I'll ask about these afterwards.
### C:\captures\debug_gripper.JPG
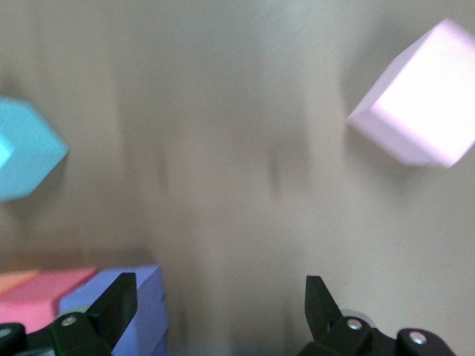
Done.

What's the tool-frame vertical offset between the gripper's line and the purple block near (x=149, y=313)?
Down 54 mm
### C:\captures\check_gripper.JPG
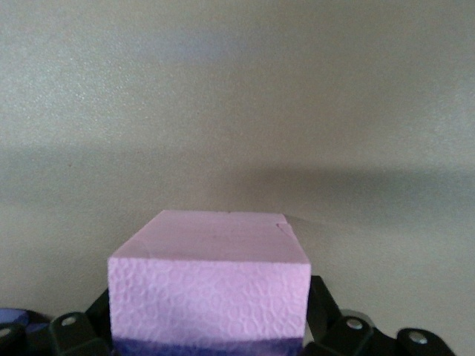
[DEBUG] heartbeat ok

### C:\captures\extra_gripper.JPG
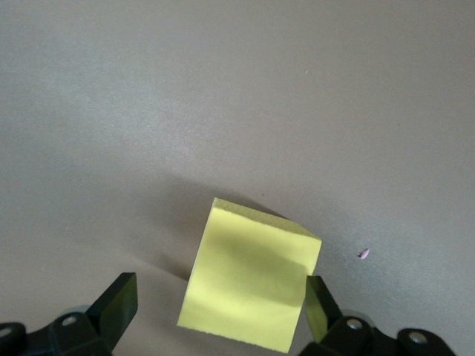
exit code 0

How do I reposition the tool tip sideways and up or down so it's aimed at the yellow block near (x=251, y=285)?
Right 16 mm / up 10 mm
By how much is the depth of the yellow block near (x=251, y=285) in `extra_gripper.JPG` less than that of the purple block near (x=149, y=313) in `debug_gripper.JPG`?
91 mm
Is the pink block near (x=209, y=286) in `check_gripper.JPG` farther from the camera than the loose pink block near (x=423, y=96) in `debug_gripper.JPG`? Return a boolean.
False
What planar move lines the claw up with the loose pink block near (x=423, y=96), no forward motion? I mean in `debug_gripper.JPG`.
Right 119 mm / up 111 mm
